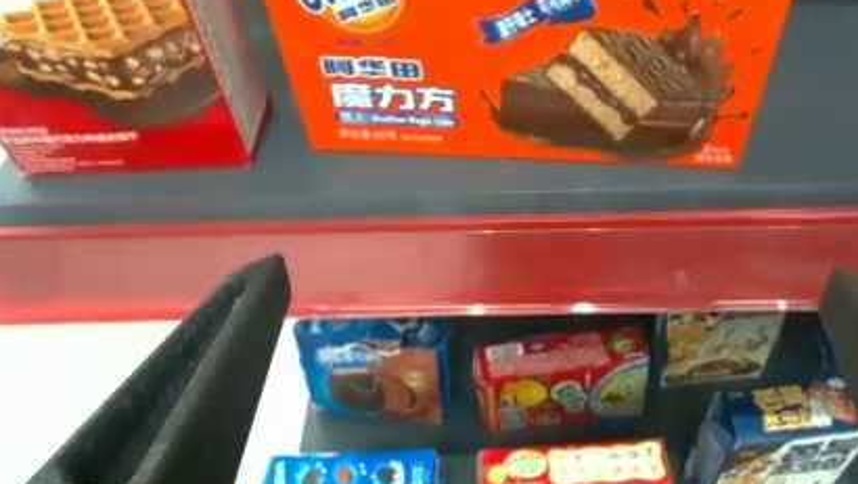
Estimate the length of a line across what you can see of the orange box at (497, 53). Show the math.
Actual size ~ 14.9 cm
Edge pixels: (285, 53), (773, 53)
Size in the image = 773 - 285 = 488 px
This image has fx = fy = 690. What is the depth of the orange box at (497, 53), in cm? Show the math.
Distance = focal length * actual size / size in the image = 690 * 14.9 / 488 = 21.1 cm
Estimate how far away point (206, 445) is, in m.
0.095
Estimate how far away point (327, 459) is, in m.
0.535
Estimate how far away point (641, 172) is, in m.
0.238
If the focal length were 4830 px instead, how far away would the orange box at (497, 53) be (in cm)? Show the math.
Distance = focal length * actual size / size in the image = 4830 * 14.9 / 488 = 147.5 cm
